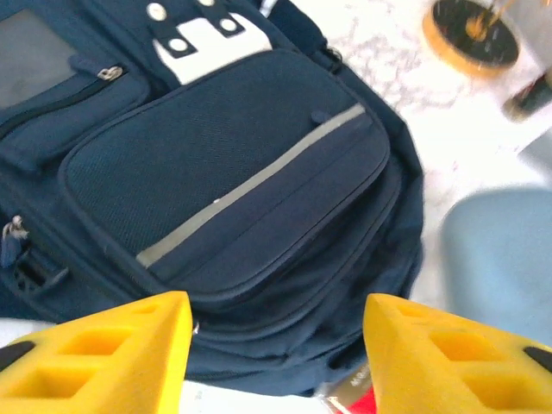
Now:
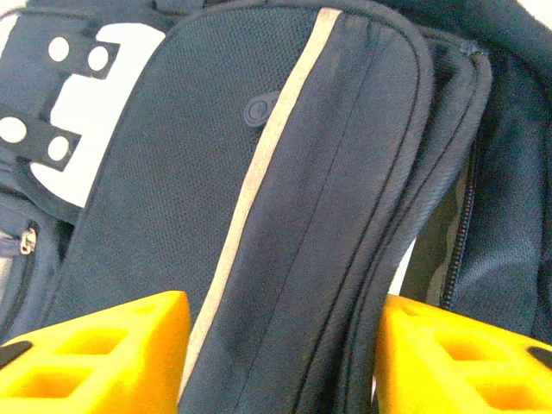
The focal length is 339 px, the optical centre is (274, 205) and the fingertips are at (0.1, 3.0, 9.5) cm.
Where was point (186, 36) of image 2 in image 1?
[289, 59]
